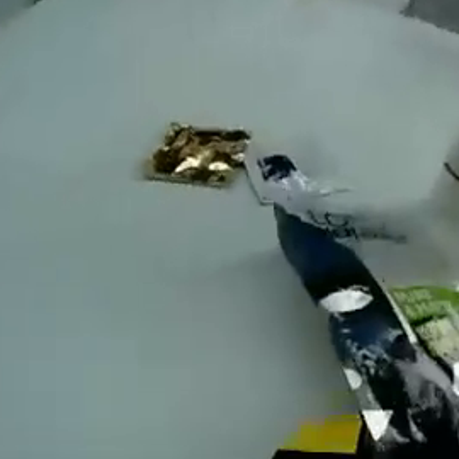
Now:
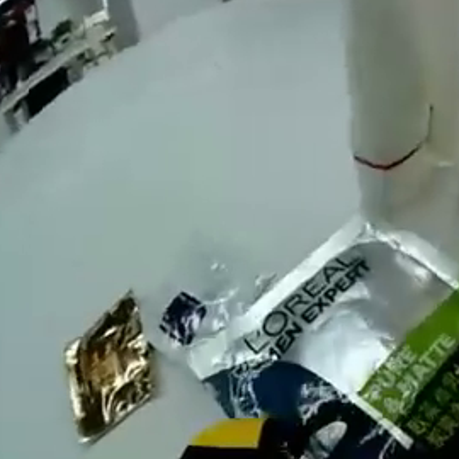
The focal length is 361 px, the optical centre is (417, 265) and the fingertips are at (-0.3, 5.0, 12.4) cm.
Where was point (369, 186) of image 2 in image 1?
[441, 187]
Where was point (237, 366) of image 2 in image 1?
[302, 220]
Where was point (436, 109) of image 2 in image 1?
out of view
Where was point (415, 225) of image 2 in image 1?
[451, 232]
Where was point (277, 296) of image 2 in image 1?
[344, 208]
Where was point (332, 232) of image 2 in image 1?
[399, 200]
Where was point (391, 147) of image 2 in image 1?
out of view
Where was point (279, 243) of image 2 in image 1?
[362, 182]
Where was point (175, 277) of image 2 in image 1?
[285, 145]
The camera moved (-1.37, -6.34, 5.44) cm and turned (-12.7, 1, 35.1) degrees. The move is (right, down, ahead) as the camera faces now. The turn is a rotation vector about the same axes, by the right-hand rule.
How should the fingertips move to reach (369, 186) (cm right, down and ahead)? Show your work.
Match in image 1: (441, 187)
Lens distortion: small
With the camera's turn undone = (441, 187) rotated by (12.7, -1, -35.1) degrees = (359, 105)
Shift in y = 105 - 186 = -81 px
Pixels from centre = 105 - 265 = -160 px
Depth = (focal length · move down - pixels from centre · move ahead) / shift = (361 · (-6.34) - (-160) · 5.44) / (-81) = (-2288.74 - (-870.4)) / (-81) = -1418.34 / (-81) = 17.5 cm
Right of the camera = (x - centre x) · depth / focal length = (369 - 417) · 17.5 / 361 = -2.3 cm
Down from the camera = (y - centre y) · depth / focal length = (186 - 265) · 17.5 / 361 = -3.8 cm
Offset = (right, down, depth) - fingertips = (-2.3, -3.8, 17.5) - (-0.3, 5.0, 12.4) = (-2.0, -8.8, 5.1) cm
Between the fingers? no
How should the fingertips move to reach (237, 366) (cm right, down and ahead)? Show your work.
Match in image 1: (302, 220)
Lens distortion: large, but it has little effect on this depth
With the camera's turn undone = (302, 220) rotated by (12.7, -1, -35.1) degrees = (262, 221)
Shift in y = 221 - 366 = -145 px
Pixels from centre = 221 - 265 = -44 px
Depth = (focal length · move down - pixels from centre · move ahead) / shift = (361 · (-6.34) - (-44) · 5.44) / (-145) = (-2288.74 - (-239.36)) / (-145) = -2049.38 / (-145) = 14.1 cm
Right of the camera ≈ -8.0 cm
Down from the camera ≈ 4.5 cm
Offset = (right, down, depth) - fingertips = (-8.0, 4.5, 14.1) - (-0.3, 5.0, 12.4) = (-7.7, -0.5, 1.7) cm
Between the fingers? no
